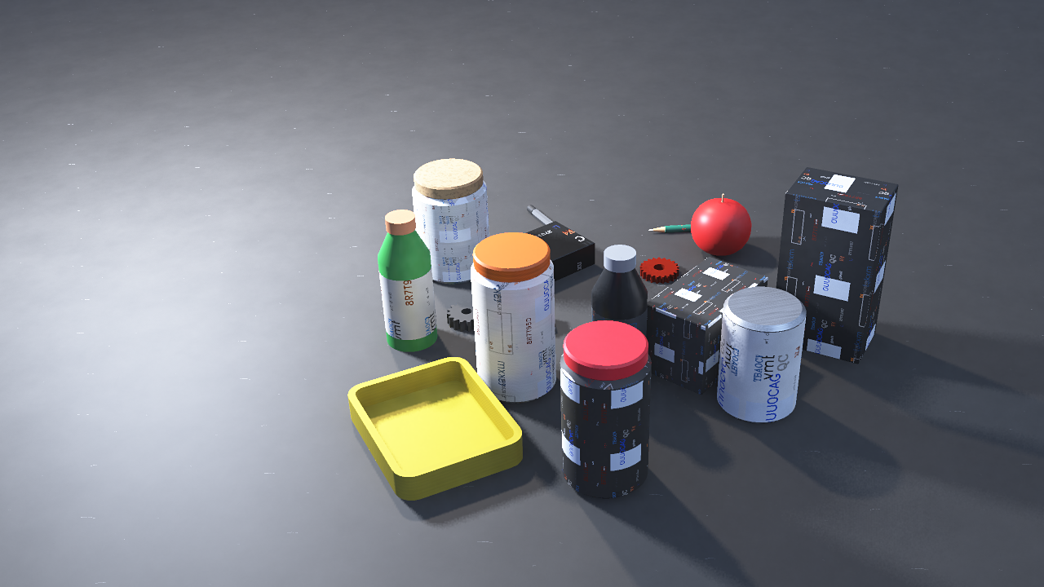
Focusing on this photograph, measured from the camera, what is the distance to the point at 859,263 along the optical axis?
1076 mm

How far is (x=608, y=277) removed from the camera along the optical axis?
105.4cm

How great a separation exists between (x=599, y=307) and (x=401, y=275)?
0.673 ft

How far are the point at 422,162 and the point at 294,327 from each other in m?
0.423

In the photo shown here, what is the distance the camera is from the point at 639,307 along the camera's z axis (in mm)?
1060

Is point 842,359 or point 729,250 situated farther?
point 729,250

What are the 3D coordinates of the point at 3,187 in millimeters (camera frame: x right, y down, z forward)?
(-708, -144, 1545)

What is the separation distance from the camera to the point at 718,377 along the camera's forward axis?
106.8 cm

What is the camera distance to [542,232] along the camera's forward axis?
132.5cm

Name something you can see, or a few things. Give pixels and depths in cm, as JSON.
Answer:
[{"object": "jar", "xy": [605, 408], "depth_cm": 91.7}, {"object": "gear", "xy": [659, 270], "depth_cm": 128.3}]

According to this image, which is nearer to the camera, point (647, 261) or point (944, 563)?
point (944, 563)

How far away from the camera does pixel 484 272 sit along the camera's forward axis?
1.026 meters

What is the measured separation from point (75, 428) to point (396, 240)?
356 mm

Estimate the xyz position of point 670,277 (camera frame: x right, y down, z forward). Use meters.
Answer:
(0.168, -0.018, 1.276)

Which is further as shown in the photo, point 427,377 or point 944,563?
point 427,377

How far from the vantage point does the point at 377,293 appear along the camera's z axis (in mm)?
1278

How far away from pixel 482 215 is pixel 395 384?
253 millimetres

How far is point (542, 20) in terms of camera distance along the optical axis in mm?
2074
